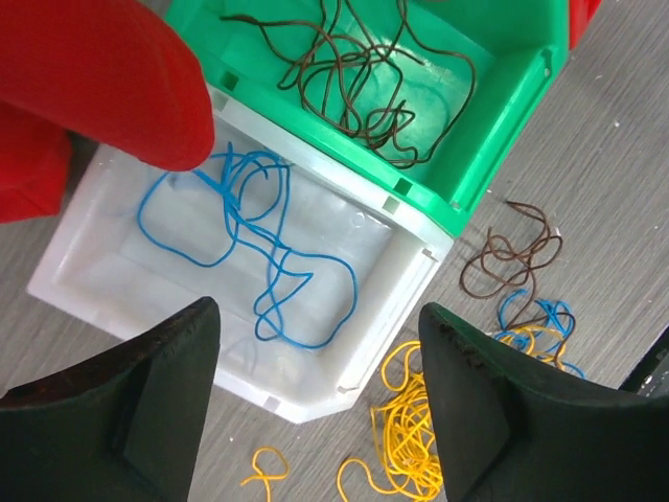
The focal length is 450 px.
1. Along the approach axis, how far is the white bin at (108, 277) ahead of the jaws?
57 mm
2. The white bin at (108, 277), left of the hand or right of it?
left
